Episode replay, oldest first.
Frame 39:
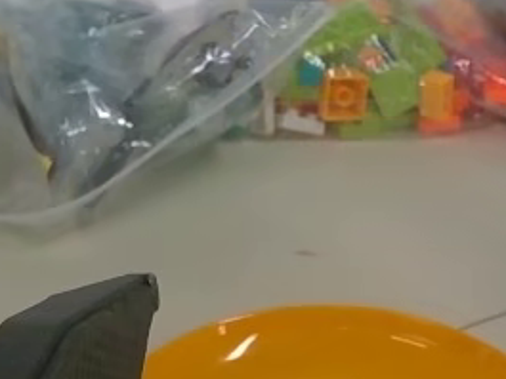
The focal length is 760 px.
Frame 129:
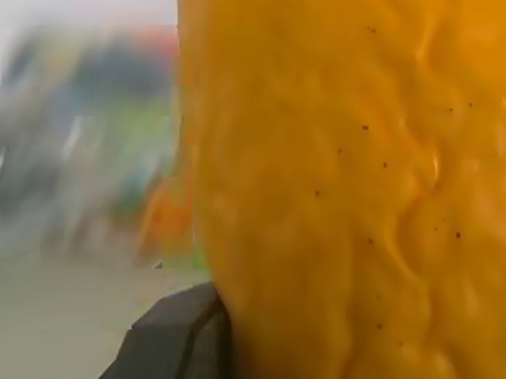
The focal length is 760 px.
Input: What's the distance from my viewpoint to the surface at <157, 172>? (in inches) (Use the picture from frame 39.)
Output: 20.1 inches
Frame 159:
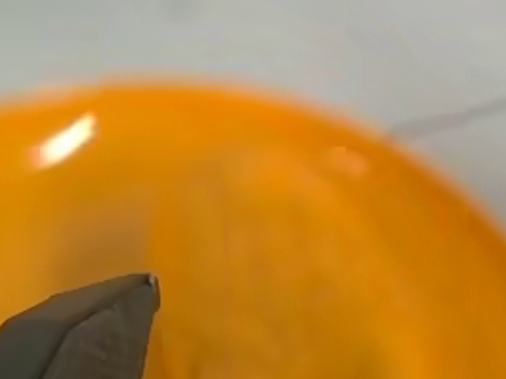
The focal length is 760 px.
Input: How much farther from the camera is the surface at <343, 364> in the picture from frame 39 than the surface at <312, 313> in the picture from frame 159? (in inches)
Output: 4.8 inches
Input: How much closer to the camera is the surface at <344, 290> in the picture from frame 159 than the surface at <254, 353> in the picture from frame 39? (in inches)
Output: 4.6 inches
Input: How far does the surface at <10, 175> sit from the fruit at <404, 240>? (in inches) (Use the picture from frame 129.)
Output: 12.1 inches
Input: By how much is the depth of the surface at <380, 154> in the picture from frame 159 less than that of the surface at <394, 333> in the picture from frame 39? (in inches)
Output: 3.6 inches
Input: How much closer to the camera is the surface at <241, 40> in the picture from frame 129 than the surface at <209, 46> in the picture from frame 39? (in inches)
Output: 14.9 inches
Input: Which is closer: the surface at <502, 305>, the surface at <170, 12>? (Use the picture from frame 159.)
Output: The surface at <502, 305>
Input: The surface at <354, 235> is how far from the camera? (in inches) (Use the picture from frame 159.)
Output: 8.8 inches
